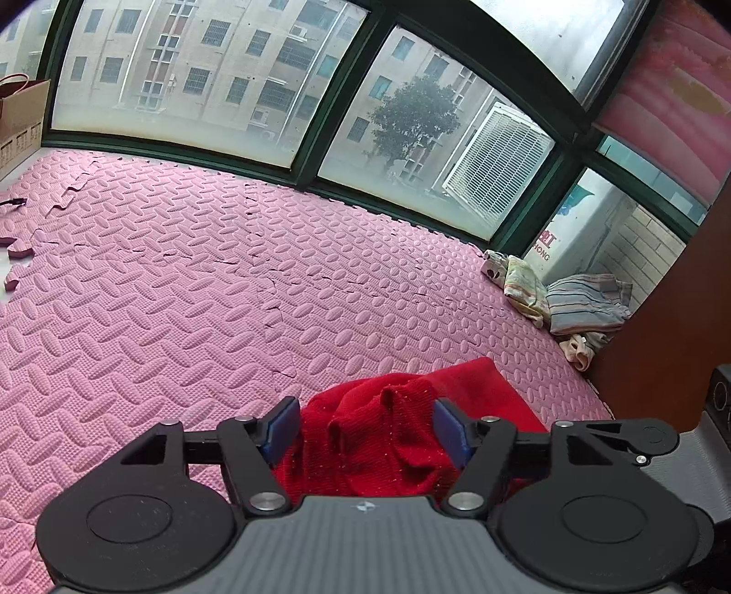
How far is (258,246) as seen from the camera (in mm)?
413

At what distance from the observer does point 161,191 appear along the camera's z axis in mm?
400

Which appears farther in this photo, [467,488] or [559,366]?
[559,366]

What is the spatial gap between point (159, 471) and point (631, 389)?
72.4 cm

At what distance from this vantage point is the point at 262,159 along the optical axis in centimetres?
61.7

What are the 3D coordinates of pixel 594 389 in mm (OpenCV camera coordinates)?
(470, 138, 577)

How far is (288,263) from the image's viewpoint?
417 millimetres

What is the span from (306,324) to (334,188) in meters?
0.447

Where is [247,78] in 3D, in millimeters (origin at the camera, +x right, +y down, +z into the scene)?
(-223, -455, 484)

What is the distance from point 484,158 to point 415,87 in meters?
0.272

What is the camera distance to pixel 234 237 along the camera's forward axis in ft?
1.318

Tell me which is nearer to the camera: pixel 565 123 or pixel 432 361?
pixel 432 361

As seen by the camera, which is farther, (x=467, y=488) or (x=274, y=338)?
(x=274, y=338)

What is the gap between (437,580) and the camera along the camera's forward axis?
40mm

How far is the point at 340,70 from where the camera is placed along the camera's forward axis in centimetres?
51.2

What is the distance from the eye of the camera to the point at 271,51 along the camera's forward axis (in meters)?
0.459

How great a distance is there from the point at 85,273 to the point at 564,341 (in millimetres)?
809

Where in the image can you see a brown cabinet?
(676,329)

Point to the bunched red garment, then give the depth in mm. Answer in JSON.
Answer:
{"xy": [379, 434], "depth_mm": 182}
